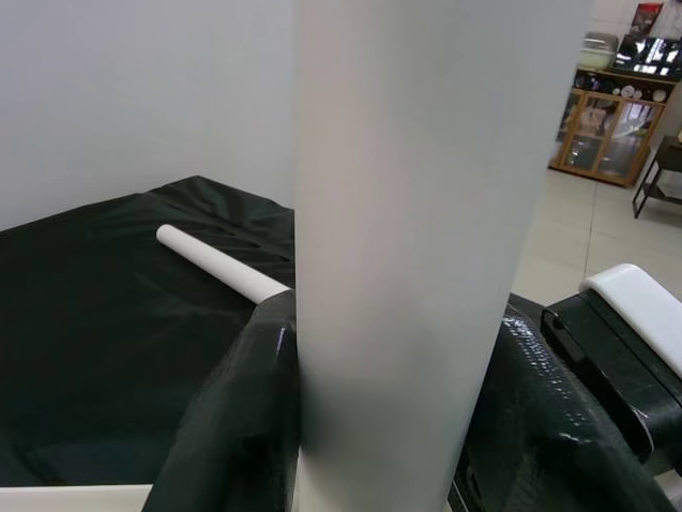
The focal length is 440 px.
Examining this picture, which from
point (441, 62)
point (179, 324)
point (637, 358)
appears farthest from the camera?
point (179, 324)

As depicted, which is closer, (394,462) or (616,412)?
(394,462)

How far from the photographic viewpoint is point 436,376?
0.06 m

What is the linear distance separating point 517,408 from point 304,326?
0.03 m

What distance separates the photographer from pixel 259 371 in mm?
61

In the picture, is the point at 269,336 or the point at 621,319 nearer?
the point at 269,336

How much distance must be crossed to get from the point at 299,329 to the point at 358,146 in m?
0.03

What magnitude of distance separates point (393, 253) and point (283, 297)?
0.116 ft

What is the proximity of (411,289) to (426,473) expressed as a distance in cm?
3.6

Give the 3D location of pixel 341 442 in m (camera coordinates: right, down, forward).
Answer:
(0.000, 0.030, 0.070)

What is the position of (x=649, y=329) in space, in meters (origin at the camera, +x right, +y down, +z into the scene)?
(0.074, 0.018, 0.103)

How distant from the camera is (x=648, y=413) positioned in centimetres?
9.1

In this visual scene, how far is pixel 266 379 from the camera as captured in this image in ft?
0.20

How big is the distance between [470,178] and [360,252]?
1.6 centimetres

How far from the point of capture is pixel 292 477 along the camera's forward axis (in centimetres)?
6.7

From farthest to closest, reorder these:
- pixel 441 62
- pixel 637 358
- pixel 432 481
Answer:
1. pixel 637 358
2. pixel 432 481
3. pixel 441 62

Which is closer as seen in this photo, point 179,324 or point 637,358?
point 637,358

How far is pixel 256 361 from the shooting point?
0.06m

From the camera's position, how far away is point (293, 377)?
0.216ft

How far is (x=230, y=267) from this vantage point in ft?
1.36

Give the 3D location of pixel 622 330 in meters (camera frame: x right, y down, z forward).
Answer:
(0.069, 0.018, 0.106)

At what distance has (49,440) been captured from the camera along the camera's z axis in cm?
28.2

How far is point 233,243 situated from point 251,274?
9.3 centimetres
